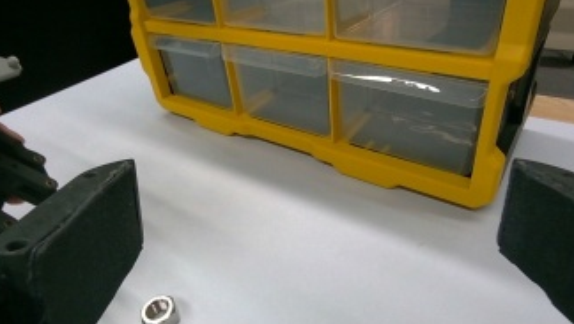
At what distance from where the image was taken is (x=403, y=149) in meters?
0.315

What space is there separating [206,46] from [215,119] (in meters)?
0.081

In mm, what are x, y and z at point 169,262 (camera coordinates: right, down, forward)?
(-87, 74, 286)

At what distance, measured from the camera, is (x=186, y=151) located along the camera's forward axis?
1.353 ft

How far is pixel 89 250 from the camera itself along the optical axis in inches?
2.94

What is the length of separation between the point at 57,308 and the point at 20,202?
25.2 centimetres

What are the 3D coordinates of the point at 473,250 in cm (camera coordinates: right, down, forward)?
(12.7, 6.0, 26.4)

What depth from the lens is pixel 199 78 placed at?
432mm

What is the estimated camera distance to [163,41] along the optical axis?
0.418 m

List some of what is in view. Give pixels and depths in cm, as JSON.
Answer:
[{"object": "loose nut", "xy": [160, 316], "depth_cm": 24.9}]

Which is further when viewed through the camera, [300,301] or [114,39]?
[114,39]

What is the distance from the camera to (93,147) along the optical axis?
0.443 metres

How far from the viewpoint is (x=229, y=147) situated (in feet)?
1.340

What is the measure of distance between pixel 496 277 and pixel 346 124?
16.2 cm

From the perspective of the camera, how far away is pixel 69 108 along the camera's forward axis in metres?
0.545

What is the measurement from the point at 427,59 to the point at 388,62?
0.028 m

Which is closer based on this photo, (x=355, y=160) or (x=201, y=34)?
(x=355, y=160)

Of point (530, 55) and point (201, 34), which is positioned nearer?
point (530, 55)
